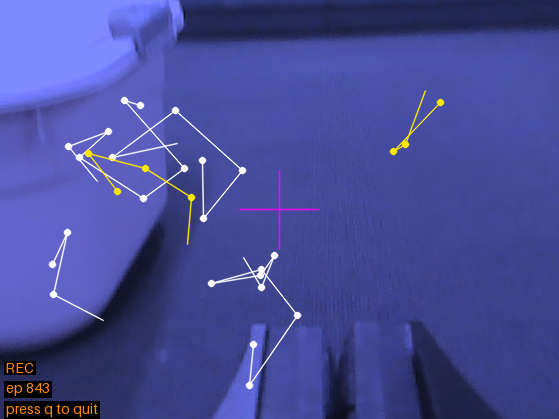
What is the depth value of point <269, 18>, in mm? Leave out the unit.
1044
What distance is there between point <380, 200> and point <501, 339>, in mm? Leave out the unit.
179
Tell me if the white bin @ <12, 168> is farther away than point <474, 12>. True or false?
false
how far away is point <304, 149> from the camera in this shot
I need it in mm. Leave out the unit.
614
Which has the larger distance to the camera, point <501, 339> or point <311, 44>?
point <311, 44>
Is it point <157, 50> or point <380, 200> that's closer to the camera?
point <157, 50>
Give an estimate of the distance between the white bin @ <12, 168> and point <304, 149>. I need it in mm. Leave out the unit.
343
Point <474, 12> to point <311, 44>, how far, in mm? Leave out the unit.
252
